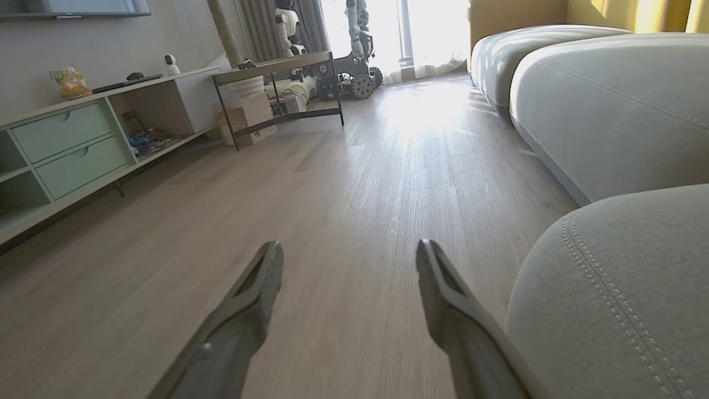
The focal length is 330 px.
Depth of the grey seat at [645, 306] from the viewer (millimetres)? roughly 224 millimetres
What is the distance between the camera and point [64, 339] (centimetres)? roughly 78.8 centimetres
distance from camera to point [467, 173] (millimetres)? roughly 1197 millimetres
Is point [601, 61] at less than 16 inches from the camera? no
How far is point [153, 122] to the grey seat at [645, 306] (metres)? roughly 2.252 metres
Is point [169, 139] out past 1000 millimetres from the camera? yes
